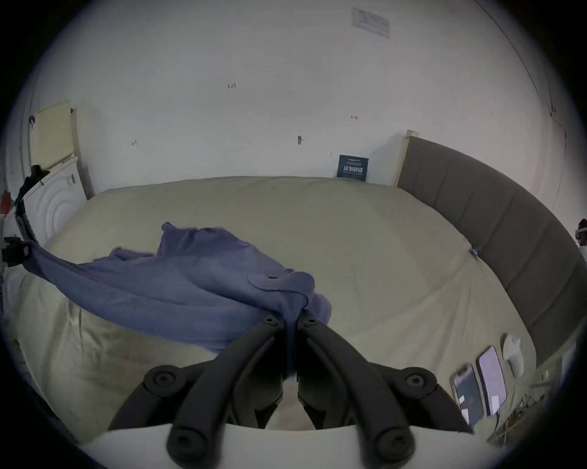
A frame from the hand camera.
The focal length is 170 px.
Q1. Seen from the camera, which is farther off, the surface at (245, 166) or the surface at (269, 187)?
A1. surface at (245, 166)

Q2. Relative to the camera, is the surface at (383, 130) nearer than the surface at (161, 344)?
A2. No

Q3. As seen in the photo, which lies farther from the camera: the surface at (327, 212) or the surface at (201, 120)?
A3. surface at (201, 120)

